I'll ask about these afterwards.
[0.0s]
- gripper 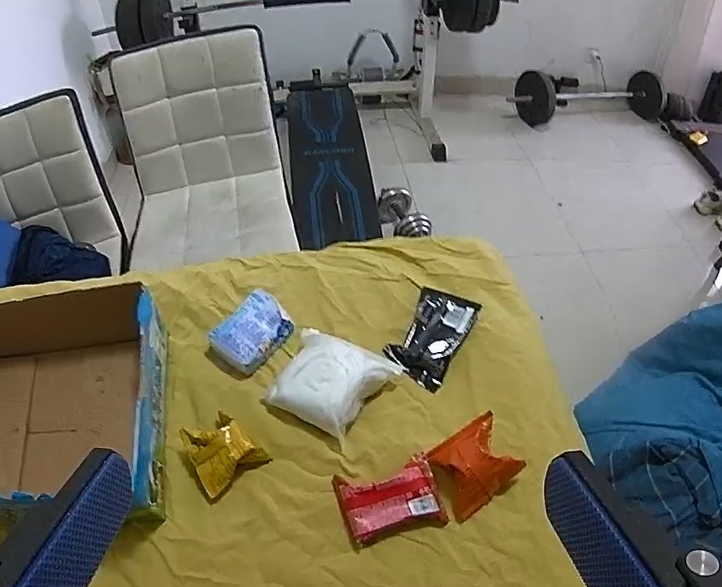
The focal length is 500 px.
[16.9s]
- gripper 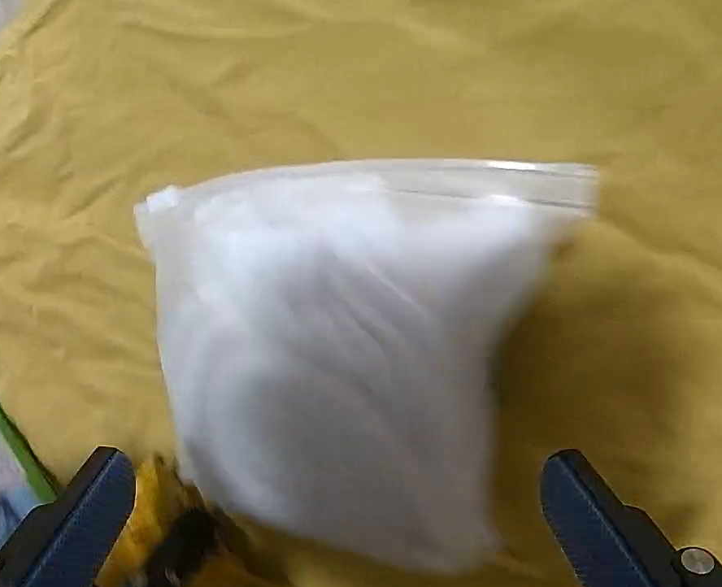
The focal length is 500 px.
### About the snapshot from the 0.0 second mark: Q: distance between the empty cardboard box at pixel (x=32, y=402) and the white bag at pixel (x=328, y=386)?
40.8 cm

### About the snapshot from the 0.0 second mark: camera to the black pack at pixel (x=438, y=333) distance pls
61.4 cm

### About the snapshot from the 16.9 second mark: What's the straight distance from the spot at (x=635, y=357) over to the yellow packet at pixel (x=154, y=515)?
17.0 cm

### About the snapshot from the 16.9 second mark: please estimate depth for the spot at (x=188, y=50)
14.7 cm

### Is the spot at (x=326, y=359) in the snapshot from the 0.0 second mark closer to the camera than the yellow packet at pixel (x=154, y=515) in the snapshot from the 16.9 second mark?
no

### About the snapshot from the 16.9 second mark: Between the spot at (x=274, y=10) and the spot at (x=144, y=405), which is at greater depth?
the spot at (x=144, y=405)

